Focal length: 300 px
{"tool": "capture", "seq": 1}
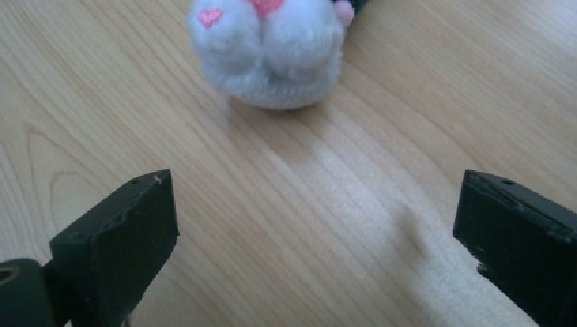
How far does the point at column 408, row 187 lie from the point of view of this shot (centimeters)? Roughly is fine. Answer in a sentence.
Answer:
It's about 12 centimetres away.
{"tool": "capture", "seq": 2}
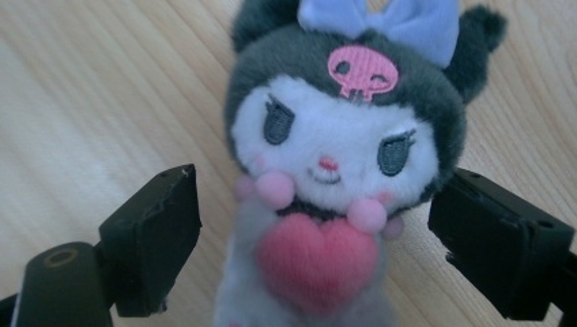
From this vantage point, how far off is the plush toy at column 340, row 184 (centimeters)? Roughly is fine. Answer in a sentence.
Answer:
I'd estimate 7 centimetres.
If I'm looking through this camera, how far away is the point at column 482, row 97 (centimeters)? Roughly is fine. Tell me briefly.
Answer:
Close to 12 centimetres.
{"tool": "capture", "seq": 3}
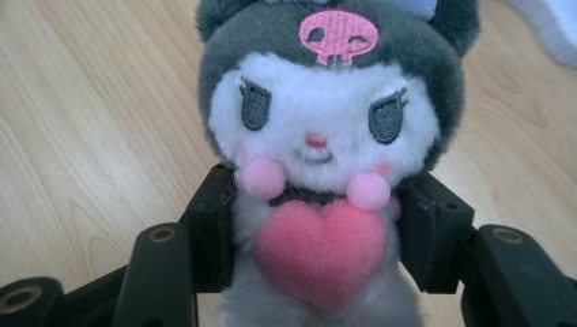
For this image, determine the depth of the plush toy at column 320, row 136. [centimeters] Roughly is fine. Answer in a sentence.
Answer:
I'd say 7 centimetres.
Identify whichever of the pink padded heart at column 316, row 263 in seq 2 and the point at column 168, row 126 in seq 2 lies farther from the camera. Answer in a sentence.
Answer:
That would be the point at column 168, row 126 in seq 2.
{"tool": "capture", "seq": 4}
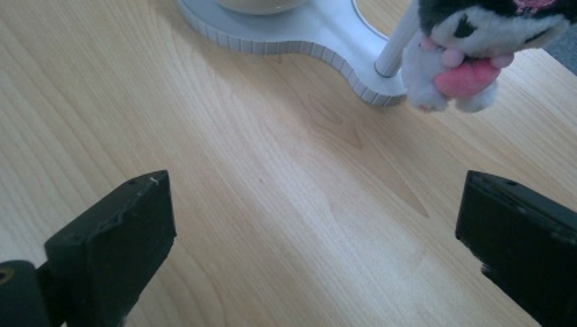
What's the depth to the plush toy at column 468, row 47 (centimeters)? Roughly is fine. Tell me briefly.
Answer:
14 centimetres or so.
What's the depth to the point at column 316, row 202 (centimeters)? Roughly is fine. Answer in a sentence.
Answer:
The camera is 22 centimetres from the point at column 316, row 202.
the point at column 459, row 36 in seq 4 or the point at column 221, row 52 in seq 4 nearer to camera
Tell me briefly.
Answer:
Going with the point at column 459, row 36 in seq 4.
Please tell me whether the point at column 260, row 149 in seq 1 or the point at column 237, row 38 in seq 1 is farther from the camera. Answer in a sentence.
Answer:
The point at column 260, row 149 in seq 1 is farther.
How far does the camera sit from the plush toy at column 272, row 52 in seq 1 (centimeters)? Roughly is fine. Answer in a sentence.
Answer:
It's about 10 centimetres away.
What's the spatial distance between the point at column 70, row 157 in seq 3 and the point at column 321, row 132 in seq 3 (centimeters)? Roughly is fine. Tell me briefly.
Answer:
21 centimetres or so.
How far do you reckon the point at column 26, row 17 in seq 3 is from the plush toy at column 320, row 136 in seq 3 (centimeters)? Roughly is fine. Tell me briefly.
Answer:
Somewhere around 27 centimetres.
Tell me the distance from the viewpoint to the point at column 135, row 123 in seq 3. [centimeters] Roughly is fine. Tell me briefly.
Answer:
Around 21 centimetres.
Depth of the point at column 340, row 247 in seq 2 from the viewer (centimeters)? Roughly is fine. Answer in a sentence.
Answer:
That's 7 centimetres.
